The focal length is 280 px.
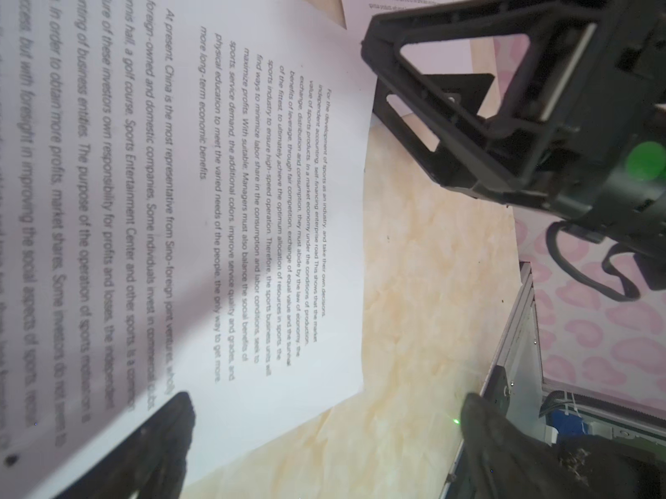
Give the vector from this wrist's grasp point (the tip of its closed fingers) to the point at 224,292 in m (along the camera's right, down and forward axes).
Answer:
(-0.045, -0.032, 0.030)

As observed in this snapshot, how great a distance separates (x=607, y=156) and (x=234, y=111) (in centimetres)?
14.5

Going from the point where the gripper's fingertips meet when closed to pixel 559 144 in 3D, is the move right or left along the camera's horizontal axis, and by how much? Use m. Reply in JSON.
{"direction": "right", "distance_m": 0.081}

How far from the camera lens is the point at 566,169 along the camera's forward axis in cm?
10.4

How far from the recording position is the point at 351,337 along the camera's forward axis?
0.185m

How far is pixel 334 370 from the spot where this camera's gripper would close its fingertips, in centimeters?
8.3

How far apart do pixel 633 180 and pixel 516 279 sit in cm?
39.6

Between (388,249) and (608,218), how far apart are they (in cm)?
11.7

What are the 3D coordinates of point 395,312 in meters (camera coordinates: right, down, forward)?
(0.049, 0.046, 0.220)

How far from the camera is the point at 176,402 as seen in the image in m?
0.085

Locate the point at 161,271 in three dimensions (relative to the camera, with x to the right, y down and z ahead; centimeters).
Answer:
(-6.6, 0.8, 10.6)

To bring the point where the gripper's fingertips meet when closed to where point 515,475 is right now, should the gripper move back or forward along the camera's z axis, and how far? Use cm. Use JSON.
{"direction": "back", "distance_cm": 2.3}

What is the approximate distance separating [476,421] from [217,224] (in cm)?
11.7

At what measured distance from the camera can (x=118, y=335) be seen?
9.7cm

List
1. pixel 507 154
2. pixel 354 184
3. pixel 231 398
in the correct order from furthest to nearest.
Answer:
1. pixel 354 184
2. pixel 231 398
3. pixel 507 154

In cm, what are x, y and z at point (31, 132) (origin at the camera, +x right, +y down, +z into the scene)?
(-9.0, -3.3, 8.0)

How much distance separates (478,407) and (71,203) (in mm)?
142

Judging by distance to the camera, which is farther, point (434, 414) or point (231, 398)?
point (434, 414)

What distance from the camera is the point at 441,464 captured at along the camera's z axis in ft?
0.933

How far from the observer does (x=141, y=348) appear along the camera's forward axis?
10.2cm

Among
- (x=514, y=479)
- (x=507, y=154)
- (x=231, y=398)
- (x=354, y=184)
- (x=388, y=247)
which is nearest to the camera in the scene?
(x=514, y=479)

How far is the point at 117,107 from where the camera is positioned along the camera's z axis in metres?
0.095

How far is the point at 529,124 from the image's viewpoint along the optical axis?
0.098 meters

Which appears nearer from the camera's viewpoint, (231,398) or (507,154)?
(507,154)

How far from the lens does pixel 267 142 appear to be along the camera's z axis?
0.137 metres

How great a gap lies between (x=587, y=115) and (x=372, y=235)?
12.2 cm

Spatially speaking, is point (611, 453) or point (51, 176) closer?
point (51, 176)
